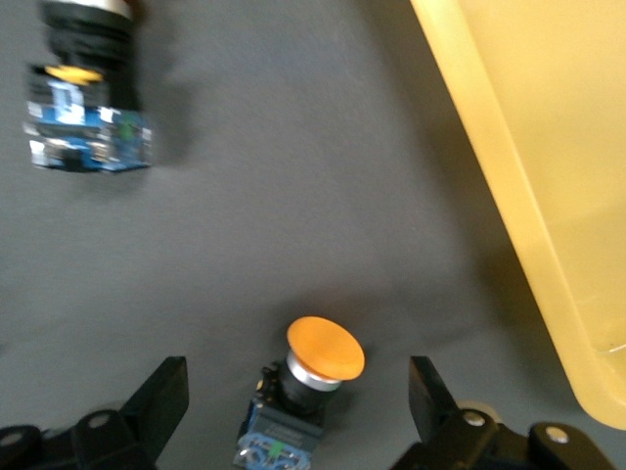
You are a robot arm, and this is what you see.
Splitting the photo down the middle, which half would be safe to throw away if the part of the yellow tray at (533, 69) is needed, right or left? left
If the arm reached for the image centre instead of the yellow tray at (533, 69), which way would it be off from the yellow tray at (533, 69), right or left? left
